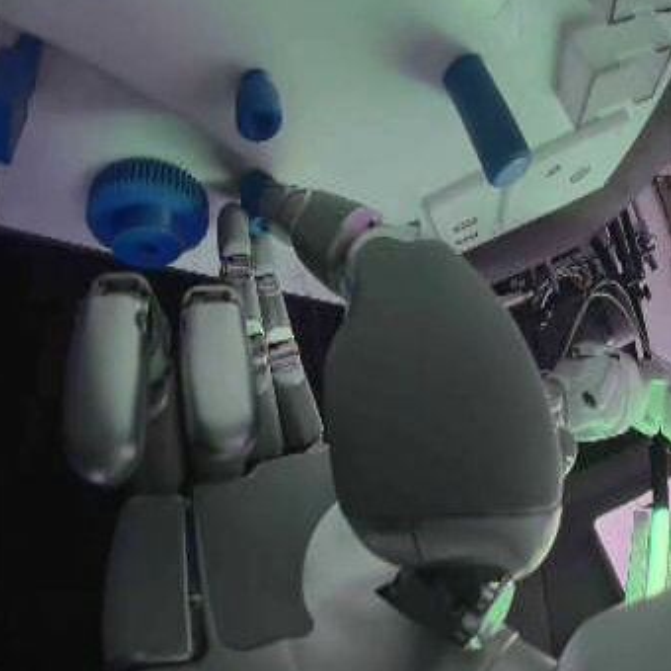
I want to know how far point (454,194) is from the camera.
roughly 158 mm
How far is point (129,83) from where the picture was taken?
roughly 45 mm
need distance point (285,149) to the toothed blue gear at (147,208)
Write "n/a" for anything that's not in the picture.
roughly 62 mm
